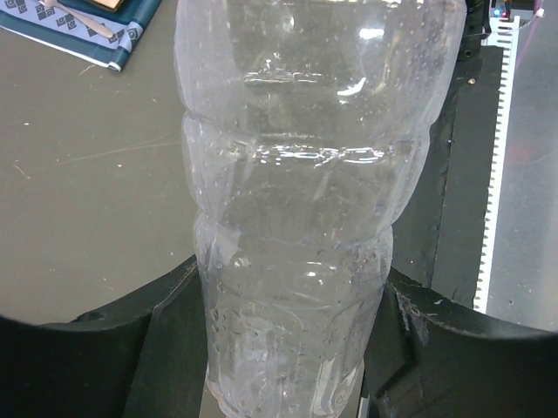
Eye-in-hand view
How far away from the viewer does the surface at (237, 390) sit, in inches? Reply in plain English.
From where the picture was taken, the surface at (237, 390) is about 4.1 in away.
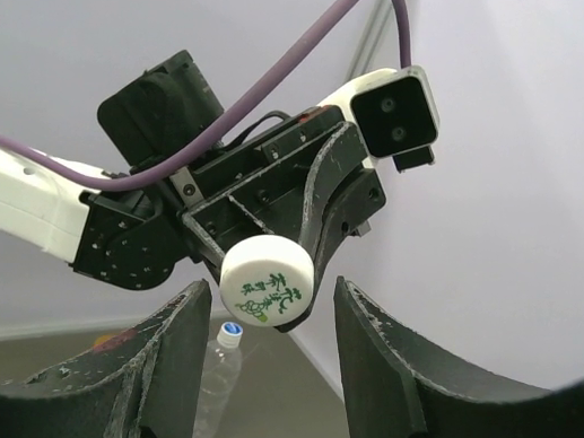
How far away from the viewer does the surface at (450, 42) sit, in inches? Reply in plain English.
From where the picture was taken, the surface at (450, 42) is about 30.7 in away.
